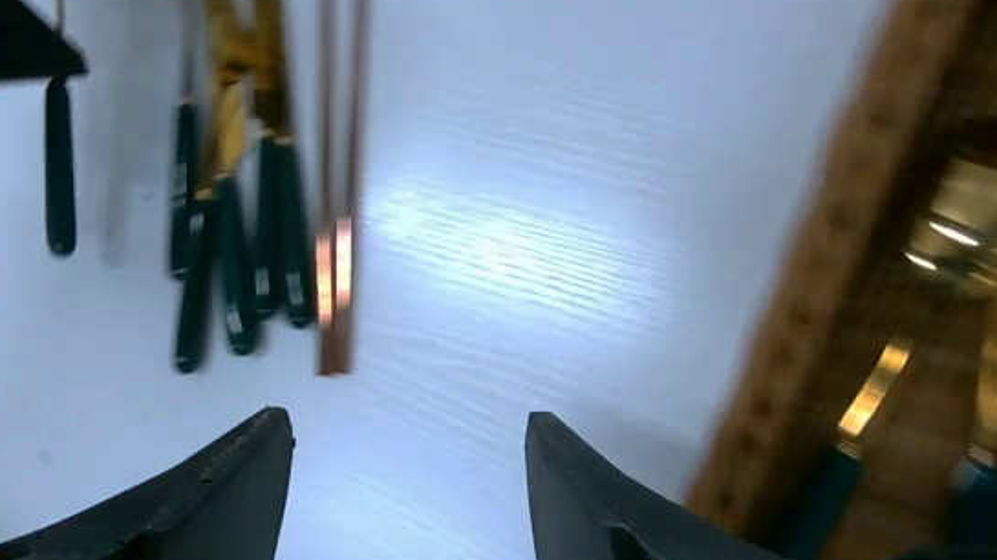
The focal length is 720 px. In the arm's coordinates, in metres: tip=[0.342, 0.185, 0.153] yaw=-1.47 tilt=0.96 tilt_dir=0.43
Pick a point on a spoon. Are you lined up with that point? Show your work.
Spoon: at (61, 187)
Spot straight below the gripper: (571, 390)
Error right in the image ≈ -0.259 m
Error up in the image ≈ 0.097 m
Image right, in the arm's axes = (cos(yaw), sin(yaw)) = (cos(-1.47), sin(-1.47)) = (0.101, -0.995)
Image up, in the arm's axes = (-sin(yaw), cos(yaw)) = (0.995, 0.101)
Move = error right × image right + error up × image up = -0.259 × (0.101, -0.995) + 0.097 × (0.995, 0.101) = (0.070, 0.268) m
Goal = tip + move = (0.342, 0.185) + (0.070, 0.268) = (0.412, 0.453) m
Distance to move = √(0.070² + 0.268²) = 0.277 m
Lined up (within 0.02 m)? 0.277 ≥ 0.02, so no
